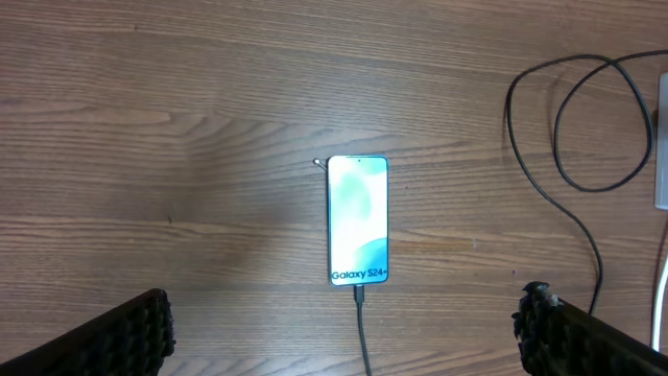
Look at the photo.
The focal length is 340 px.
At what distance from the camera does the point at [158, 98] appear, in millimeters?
378 millimeters
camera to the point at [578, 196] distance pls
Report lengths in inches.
19.2 inches
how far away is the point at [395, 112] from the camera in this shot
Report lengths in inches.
16.9 inches
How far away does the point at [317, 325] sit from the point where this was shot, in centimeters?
41.9 centimeters
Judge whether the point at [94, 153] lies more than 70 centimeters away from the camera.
no
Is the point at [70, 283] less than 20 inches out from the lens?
yes
